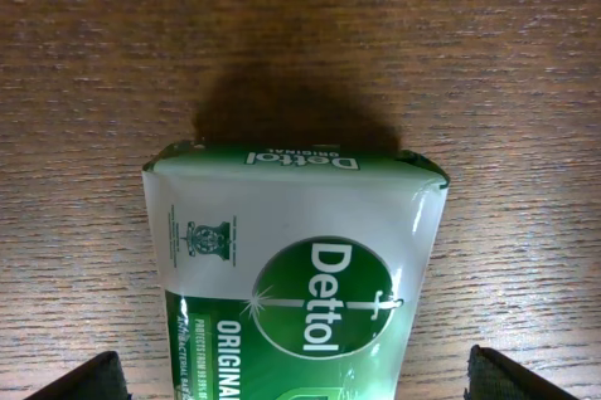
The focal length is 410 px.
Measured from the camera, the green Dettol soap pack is 8.0cm away.
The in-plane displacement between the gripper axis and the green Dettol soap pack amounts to 0.1cm left and 2.2cm up.
